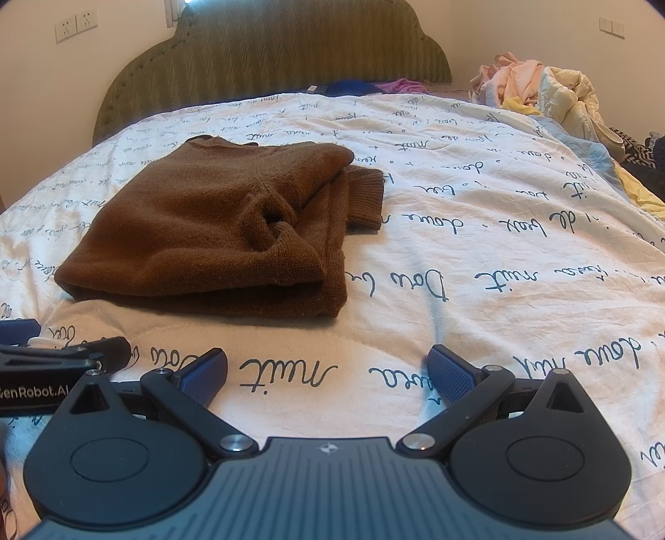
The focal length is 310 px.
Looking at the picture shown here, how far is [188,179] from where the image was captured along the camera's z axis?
220 millimetres

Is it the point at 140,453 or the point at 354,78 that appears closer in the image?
the point at 140,453

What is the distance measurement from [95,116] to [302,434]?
121.8cm

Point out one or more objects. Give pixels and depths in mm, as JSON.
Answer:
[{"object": "sweater", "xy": [216, 224], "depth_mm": 181}]

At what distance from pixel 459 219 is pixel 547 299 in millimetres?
99

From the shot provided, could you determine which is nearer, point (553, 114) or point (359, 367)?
point (359, 367)

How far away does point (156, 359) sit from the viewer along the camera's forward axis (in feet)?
0.47

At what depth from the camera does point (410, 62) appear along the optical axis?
1444 millimetres

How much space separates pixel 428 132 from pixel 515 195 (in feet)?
0.75

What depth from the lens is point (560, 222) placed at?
0.20 meters

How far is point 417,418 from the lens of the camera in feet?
0.38

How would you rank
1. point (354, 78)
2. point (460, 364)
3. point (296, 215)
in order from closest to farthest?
point (460, 364)
point (296, 215)
point (354, 78)

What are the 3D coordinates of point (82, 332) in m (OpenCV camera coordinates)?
(-0.158, 0.035, 0.151)

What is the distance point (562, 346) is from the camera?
12.2 centimetres

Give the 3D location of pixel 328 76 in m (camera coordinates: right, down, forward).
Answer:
(0.002, -0.944, 1.226)

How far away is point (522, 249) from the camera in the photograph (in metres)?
0.18

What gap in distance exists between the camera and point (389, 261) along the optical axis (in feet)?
0.62

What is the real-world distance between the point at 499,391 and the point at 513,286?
111mm
